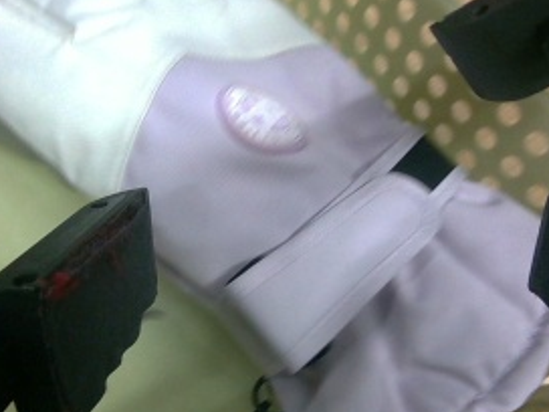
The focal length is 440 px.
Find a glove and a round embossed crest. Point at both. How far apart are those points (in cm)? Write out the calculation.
Glove: pixel (158, 79), depth ≈ 13.3 cm
Round embossed crest: pixel (265, 126), depth ≈ 13.4 cm
Gap across the image ≈ 3.5 cm
Depth gap = 13.4 - 13.3 = 0.1 cm
Total distance = √(gap across the image² + depth gap²) = √(3.5² + 0.1²) = 3.5 cm
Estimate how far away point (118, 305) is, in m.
0.078
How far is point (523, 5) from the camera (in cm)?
8.0
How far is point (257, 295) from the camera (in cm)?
10.8
